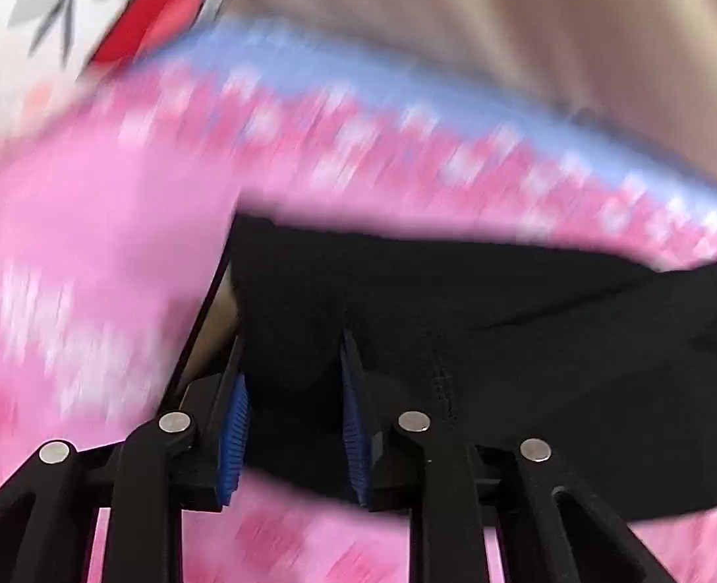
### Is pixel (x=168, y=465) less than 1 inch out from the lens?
No.

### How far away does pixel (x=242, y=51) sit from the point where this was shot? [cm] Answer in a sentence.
The camera sees pixel (x=242, y=51) at a depth of 39.2 centimeters.

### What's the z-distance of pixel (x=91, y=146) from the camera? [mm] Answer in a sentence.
Seen from the camera, pixel (x=91, y=146) lies at a depth of 290 millimeters.

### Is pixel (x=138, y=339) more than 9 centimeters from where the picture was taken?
Yes.

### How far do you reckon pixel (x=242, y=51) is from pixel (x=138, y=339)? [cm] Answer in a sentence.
The real-world distance between pixel (x=242, y=51) and pixel (x=138, y=339) is approximately 35.1 centimeters.

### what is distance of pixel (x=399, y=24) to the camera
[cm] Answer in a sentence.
The camera is separated from pixel (x=399, y=24) by 36.9 centimeters.

